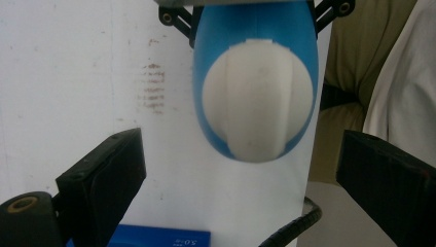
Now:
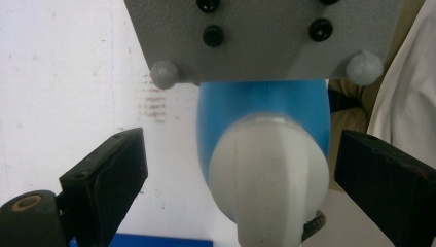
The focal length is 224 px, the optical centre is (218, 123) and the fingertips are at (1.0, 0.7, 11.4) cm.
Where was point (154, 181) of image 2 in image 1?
[152, 171]
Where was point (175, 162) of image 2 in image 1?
[173, 152]
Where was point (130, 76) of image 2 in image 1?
[129, 67]
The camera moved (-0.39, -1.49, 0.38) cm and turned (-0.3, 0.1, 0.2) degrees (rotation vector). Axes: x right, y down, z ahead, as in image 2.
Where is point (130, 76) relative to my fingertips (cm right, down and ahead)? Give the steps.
Same point in image 1: (129, 67)
Lens distortion: small
Without the rotation = (129, 67) rotated by (0.3, -0.1, -0.2) degrees = (128, 66)
Parallax in y = 66 - 76 = -10 px
Pixels from centre = 66 - 123 = -57 px
Depth = (focal length * move down - pixels from centre * move ahead) / parallax = (224 * (-1.49) - (-57) * 0.38) / (-10) = (-333.76 - (-21.66)) / (-10) = -312.1 / (-10) = 31.2 cm
Right of the camera = (x - centre x) * depth / focal length = (130 - 218) * 31.2 / 224 = -12.3 cm
Down from the camera = (y - centre y) * depth / focal length = (76 - 123) * 31.2 / 224 = -6.5 cm
From the fingertips = (right, down, depth) - fingertips = (-12.3, -6.5, 31.2) - (1.0, 0.7, 11.4) = (-13.3, -7.2, 19.8) cm
Is that point where the fingertips would close? no
